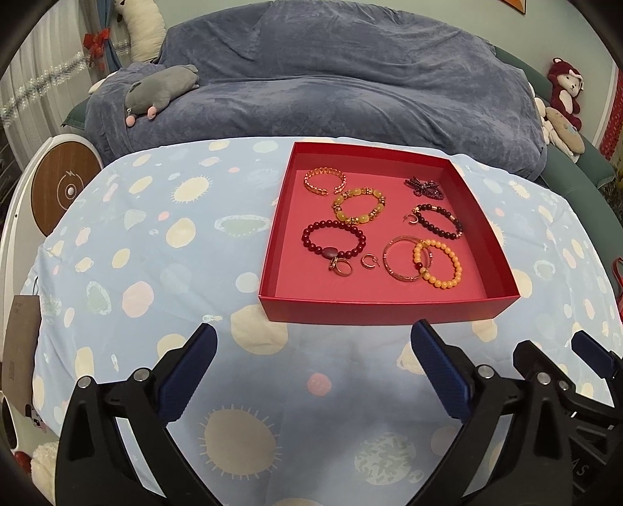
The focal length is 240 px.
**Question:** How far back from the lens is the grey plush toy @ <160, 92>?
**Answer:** 70.7 cm

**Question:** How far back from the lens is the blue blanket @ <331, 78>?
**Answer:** 87.4 cm

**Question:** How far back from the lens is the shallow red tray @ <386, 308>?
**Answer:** 17.2 cm

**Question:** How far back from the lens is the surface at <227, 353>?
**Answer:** 18.7 cm

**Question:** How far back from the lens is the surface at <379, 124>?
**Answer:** 73.8 cm

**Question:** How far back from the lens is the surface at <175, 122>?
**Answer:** 73.6 cm

